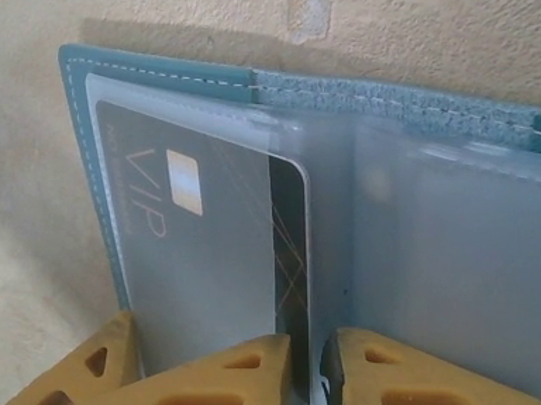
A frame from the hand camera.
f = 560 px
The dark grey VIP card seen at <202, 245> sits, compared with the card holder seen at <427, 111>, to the left in the photo.
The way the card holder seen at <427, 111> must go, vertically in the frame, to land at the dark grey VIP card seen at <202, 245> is down.
